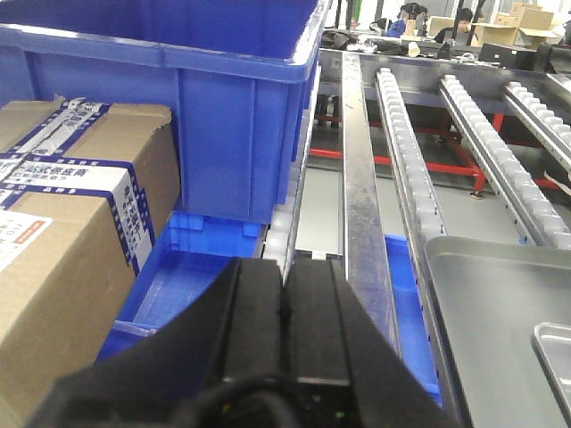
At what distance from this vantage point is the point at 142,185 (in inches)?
13.35

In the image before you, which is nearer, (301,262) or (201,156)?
(301,262)

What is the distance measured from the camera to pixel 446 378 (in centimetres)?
32.9

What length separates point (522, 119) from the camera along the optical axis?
0.92 meters

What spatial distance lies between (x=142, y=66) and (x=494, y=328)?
1.180 ft

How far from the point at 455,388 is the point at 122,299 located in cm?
24.8

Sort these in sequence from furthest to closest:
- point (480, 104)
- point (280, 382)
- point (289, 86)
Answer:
point (480, 104) > point (289, 86) > point (280, 382)

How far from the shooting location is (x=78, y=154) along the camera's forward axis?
318 millimetres

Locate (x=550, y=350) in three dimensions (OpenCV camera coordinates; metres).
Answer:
(0.215, 0.122, 0.344)

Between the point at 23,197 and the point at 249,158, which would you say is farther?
the point at 249,158

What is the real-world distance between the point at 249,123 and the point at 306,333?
1.026 feet

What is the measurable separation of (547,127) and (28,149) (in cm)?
80.3

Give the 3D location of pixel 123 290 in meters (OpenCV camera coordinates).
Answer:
(-0.110, 0.070, 0.320)

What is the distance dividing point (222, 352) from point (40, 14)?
1.924 ft

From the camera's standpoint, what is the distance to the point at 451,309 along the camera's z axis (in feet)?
1.23

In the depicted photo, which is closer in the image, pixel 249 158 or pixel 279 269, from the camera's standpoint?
pixel 279 269

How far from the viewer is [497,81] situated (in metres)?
1.01

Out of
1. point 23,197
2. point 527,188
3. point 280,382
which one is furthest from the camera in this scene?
point 527,188

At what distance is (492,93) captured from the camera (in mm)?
1027

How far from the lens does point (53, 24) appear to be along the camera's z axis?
551 mm

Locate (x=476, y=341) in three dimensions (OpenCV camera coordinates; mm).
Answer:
(159, 116, 349)

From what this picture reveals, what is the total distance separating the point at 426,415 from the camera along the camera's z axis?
0.208 ft

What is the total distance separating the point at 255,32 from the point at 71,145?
50.6 cm
